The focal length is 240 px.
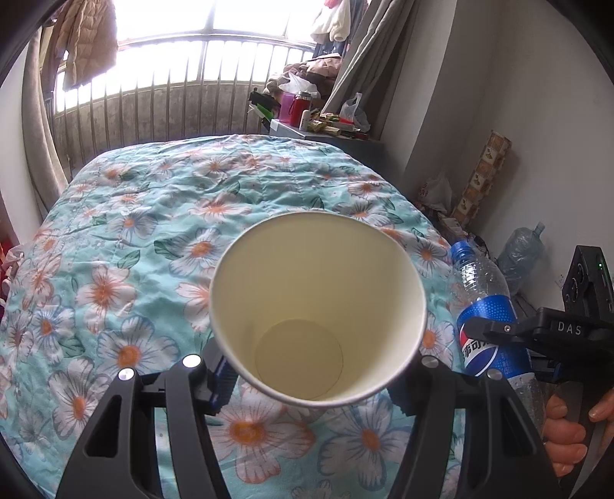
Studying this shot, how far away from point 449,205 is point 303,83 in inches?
53.20

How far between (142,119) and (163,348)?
7.762ft

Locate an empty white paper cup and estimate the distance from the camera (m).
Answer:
[319,307], 0.128 m

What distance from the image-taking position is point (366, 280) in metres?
0.105

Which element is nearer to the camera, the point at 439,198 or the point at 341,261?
the point at 341,261

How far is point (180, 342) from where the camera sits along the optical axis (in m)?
0.140

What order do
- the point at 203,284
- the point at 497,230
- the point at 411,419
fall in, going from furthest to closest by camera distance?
the point at 497,230
the point at 203,284
the point at 411,419

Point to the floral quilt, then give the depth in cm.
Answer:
(154, 230), 21.0 cm

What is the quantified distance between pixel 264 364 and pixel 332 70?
1819 millimetres

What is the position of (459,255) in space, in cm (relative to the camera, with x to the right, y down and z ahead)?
(18.1, -0.3, 23.9)

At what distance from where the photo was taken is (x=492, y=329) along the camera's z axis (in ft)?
0.444

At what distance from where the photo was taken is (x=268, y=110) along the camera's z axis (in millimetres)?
1438

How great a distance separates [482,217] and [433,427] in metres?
1.939

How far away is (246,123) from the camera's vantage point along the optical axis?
2.070m

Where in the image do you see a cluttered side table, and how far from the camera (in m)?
(319,123), 1.068 m

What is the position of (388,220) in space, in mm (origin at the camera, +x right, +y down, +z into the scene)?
(110, -52, 305)

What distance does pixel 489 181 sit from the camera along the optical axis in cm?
118.0

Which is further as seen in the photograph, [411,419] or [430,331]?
[430,331]

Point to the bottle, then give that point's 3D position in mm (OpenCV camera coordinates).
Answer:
[492,306], at (165, 43, 158)

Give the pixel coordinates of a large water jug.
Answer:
(522, 253)

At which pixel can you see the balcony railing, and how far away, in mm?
(173,111), 1611 mm

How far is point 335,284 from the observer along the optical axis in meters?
0.115

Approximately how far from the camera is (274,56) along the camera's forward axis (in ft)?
5.396
